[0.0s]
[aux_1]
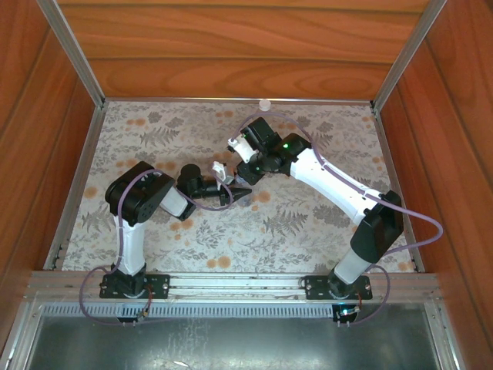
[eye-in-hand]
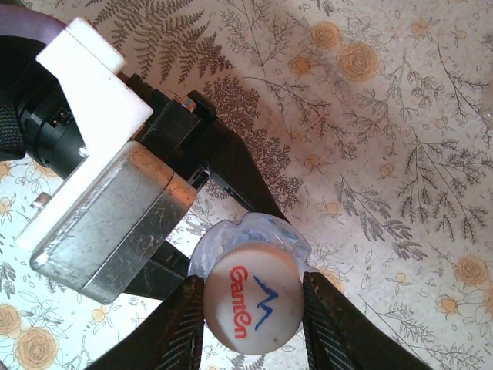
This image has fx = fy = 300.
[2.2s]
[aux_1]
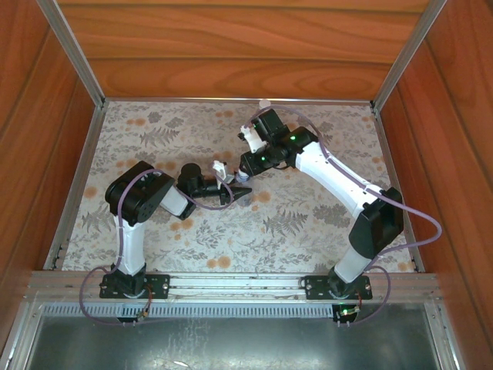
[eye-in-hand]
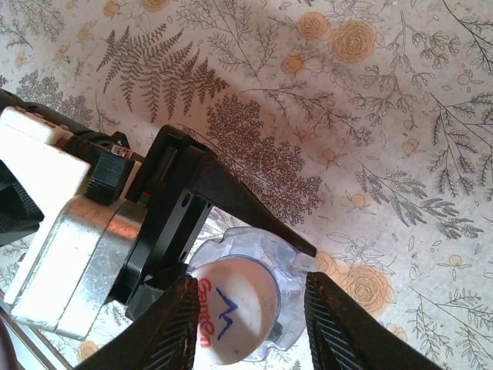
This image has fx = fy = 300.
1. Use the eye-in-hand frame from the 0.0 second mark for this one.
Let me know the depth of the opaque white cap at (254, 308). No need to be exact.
Roughly 9 cm from the viewpoint.
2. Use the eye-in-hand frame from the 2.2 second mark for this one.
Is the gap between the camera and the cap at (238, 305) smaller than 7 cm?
no
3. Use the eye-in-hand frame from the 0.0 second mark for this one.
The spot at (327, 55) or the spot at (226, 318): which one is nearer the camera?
It looks like the spot at (226, 318) is nearer.
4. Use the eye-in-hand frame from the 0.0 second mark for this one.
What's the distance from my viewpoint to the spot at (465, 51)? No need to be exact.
Its depth is about 28 cm.
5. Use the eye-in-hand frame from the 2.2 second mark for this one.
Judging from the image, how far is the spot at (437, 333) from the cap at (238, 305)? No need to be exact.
approx 22 cm
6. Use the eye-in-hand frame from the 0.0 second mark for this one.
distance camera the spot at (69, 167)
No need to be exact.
It's 15 cm away.
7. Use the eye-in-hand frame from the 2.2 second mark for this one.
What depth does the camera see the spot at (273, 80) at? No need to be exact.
28 cm from the camera.
